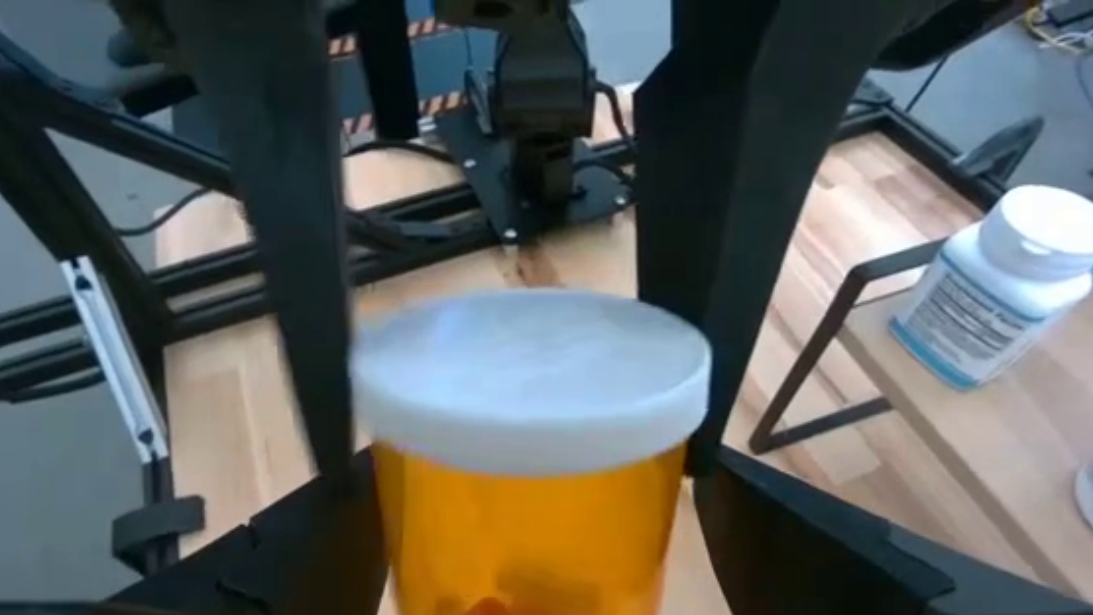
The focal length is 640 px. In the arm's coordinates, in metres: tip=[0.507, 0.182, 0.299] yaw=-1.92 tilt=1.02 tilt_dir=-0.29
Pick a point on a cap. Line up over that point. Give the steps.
Cap: at (533, 384)
Spot straight below the gripper: (553, 466)
Offset right in the image ≈ -0.002 m
Offset up in the image ≈ -0.010 m (measured in the arm's xy plane; from this camera angle, the point appears above the landing spot)
Image right, in the arm's axes = (cos(yaw), sin(yaw)) = (cos(-1.92), sin(-1.92)) = (-0.342, -0.940)
Image up, in the arm's axes = (-sin(yaw), cos(yaw)) = (0.940, -0.342)
Move = offset right × image right + offset up × image up = -0.002 × (-0.342, -0.940) + (-0.010) × (0.940, -0.342) = (-0.009, 0.005) m
New position = tip + move = (0.507, 0.182) + (-0.009, 0.005) = (0.498, 0.187) m
Length of the move = √((-0.009)² + 0.005²) = 0.010 m
Lined up already (within 0.02 m)? 0.010 < 0.02, so yes
